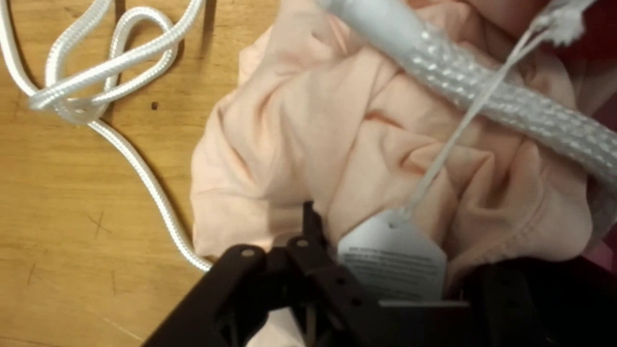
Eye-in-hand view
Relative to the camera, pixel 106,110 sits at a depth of 0.202 m.
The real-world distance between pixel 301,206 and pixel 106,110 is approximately 0.133 m.
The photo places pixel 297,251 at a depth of 0.119 m.
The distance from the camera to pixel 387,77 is 0.126 m.
